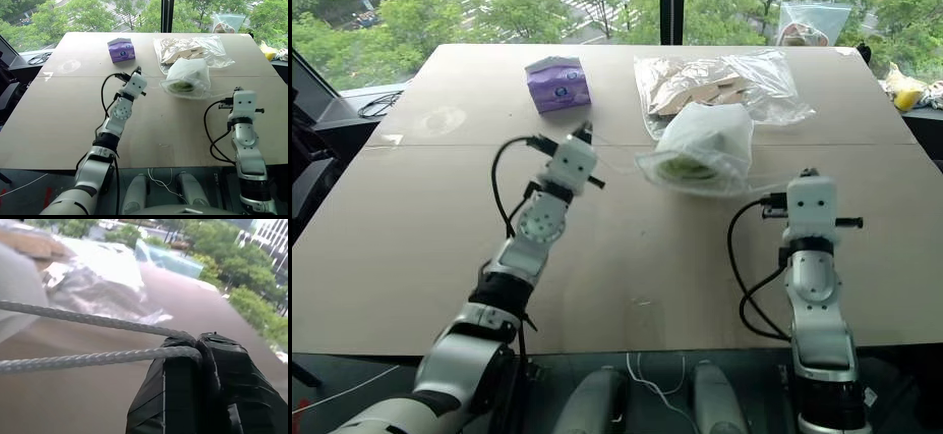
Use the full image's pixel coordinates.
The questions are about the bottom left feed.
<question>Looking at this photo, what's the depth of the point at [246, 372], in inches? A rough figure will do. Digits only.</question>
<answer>3</answer>
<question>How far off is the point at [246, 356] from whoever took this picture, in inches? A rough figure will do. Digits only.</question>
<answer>3</answer>
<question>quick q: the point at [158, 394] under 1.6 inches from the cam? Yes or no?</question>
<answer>no</answer>
